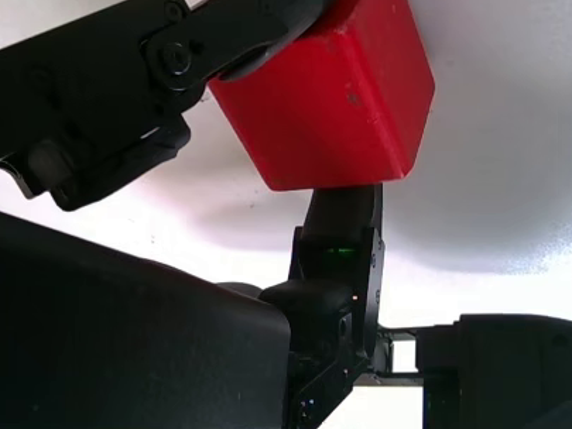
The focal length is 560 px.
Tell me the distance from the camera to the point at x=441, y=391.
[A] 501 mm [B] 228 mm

[B]

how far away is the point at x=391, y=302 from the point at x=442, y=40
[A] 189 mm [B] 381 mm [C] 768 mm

[A]

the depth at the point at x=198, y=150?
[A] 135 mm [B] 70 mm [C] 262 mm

[C]

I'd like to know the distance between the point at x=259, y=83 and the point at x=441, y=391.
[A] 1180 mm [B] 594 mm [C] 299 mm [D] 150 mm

[D]

